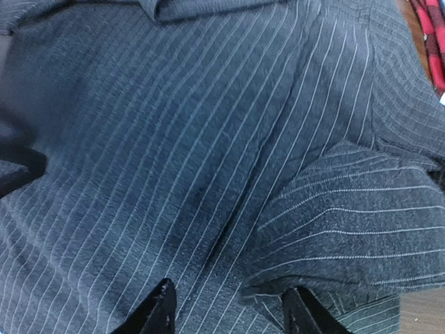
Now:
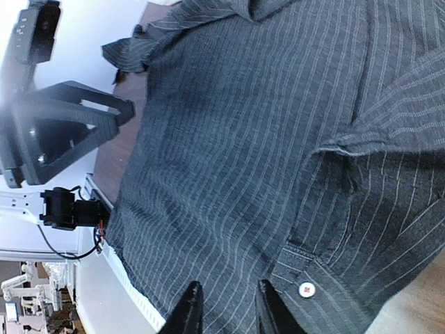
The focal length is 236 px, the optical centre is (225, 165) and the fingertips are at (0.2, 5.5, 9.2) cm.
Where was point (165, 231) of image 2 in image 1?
[11, 266]
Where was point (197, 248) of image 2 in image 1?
[50, 294]
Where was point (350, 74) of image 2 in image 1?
[255, 133]
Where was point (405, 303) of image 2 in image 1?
out of view
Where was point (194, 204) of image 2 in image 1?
[45, 245]
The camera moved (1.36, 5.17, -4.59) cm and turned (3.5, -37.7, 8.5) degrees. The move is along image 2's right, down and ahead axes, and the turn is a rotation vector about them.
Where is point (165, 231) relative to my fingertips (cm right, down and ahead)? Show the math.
In image 1: (11, 266)
Lens distortion: too large to triangulate
Depth by eye ≈ 28.4 cm
Right of the camera ≈ -7.6 cm
Down from the camera ≈ 8.3 cm
Offset = (right, down, depth) − fingertips = (-7.6, 8.3, 28.4) − (0.2, 5.5, 9.2) = (-7.8, 2.8, 19.2) cm
Between the fingers? no
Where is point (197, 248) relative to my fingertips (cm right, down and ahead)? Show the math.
In image 1: (50, 294)
Lens distortion: too large to triangulate
Depth by eye ≈ 25.2 cm
Right of the camera ≈ -3.1 cm
Down from the camera ≈ 9.3 cm
Offset = (right, down, depth) − fingertips = (-3.1, 9.3, 25.2) − (0.2, 5.5, 9.2) = (-3.3, 3.8, 16.0) cm
Between the fingers? no
